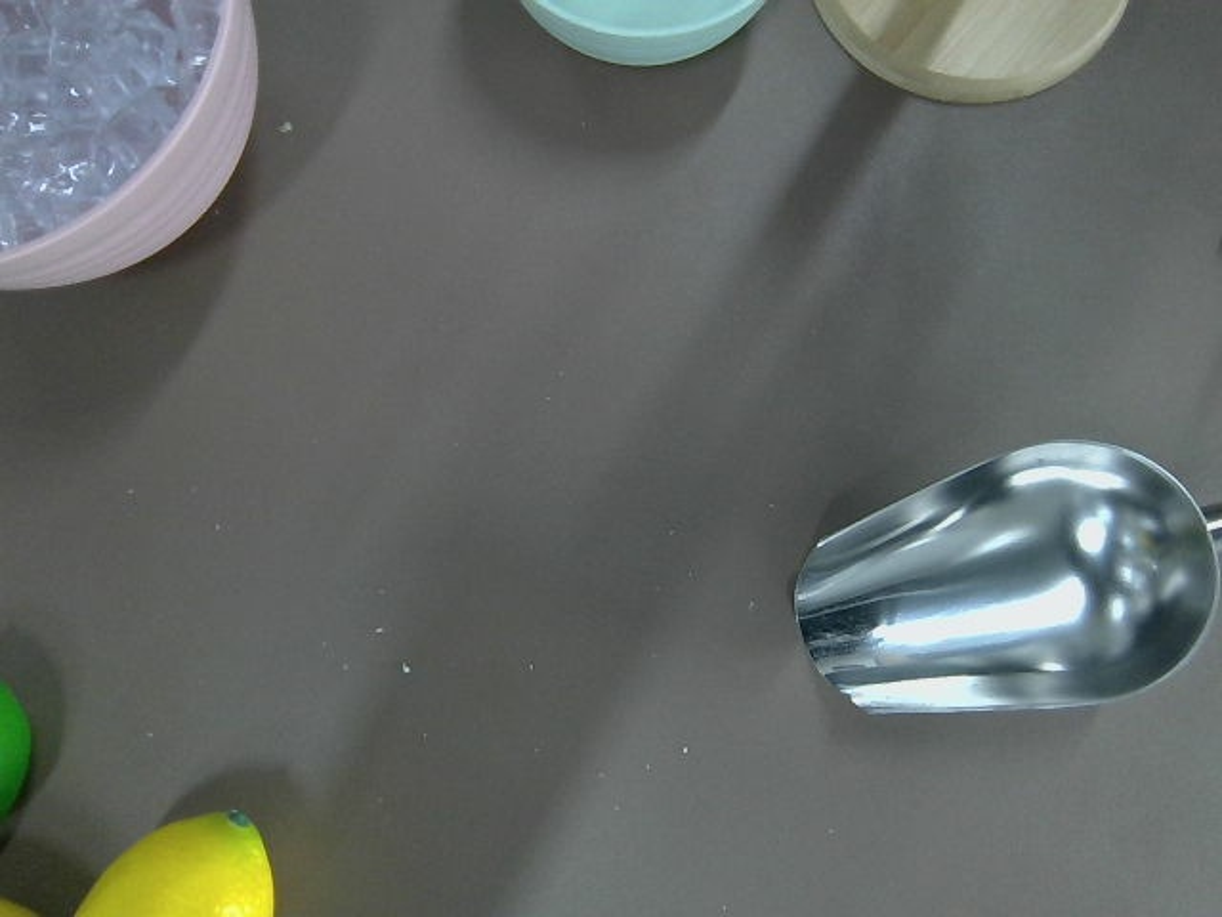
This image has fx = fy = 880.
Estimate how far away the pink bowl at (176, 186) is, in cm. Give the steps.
True span ~ 11.5 cm
Edges: (57, 285), (256, 56)
Span in the image = sqrt((256 - 57)**2 + (285 - 56)**2) = 303 px
Depth = focal length * true span / span in the image = 880 * 11.5 / 303 = 33.4 cm
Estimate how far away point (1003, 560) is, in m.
0.347
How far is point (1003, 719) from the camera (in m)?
0.357
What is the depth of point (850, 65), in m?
0.403
